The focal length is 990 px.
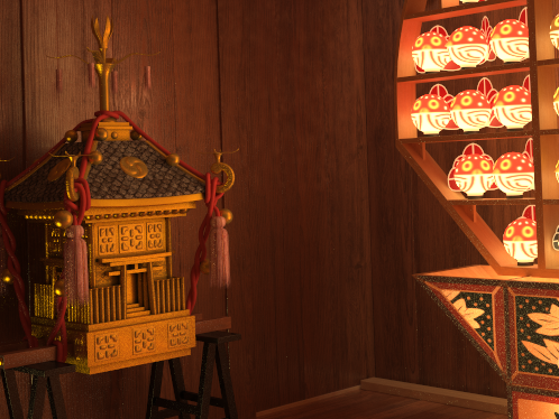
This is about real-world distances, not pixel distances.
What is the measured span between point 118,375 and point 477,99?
162 centimetres

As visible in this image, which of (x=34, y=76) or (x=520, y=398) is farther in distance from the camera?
(x=34, y=76)

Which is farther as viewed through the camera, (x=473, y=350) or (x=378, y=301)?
(x=378, y=301)

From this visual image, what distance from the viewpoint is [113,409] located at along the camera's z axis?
12.2 feet

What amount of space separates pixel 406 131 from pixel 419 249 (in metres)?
0.90

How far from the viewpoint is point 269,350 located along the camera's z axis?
4.17 metres

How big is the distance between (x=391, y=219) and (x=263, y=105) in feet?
2.61

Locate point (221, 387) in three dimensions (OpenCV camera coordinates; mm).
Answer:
(-187, 596, 3460)

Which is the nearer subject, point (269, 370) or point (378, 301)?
point (269, 370)

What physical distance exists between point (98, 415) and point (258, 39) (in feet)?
5.19

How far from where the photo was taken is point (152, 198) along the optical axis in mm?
3158

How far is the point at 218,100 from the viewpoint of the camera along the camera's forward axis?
3.99 metres

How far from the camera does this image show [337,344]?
4.41 metres

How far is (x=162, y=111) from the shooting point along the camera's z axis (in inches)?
151

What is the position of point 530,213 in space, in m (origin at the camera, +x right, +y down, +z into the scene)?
(0.83, 0.02, 3.25)

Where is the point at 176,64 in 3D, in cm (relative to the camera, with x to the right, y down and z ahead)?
(-39, -56, 387)

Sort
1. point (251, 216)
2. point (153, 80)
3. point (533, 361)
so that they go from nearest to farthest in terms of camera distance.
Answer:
point (533, 361) < point (153, 80) < point (251, 216)

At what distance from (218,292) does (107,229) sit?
92 centimetres

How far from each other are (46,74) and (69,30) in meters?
0.18

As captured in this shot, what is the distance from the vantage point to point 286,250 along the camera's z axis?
13.9 feet

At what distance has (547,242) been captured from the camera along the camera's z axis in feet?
10.1

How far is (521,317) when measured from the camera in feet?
9.83

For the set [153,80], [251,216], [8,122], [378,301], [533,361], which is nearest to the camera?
[533,361]
